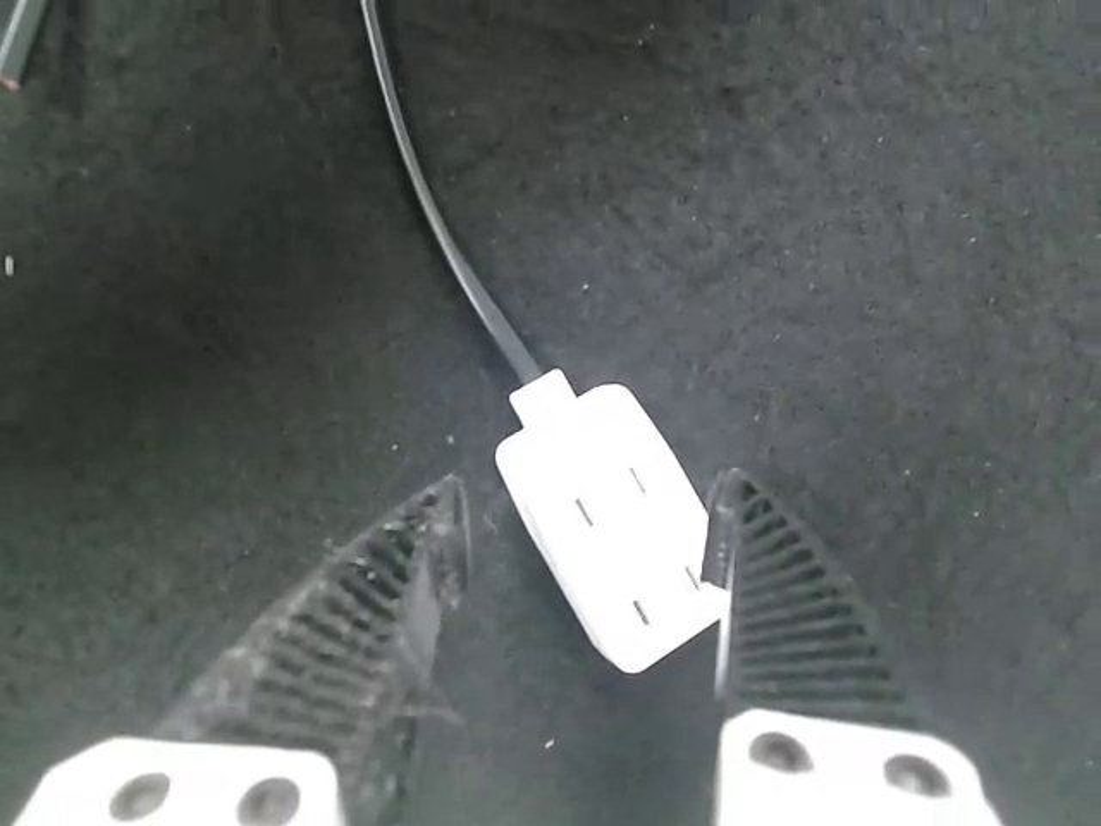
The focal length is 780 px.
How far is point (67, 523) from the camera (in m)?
0.14
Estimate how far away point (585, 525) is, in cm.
13.8
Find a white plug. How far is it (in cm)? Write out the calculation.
Location: (613, 515)
Endpoints: (537, 379), (685, 641)
Size in the image = √((685 − 537)² + (641 − 379)²) = 301 px
Actual size ≈ 5.6 cm
Distance = focal length × actual size ÷ size in the image = 780 × 5.6 ÷ 301 = 14.5 cm
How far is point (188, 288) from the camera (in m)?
0.15
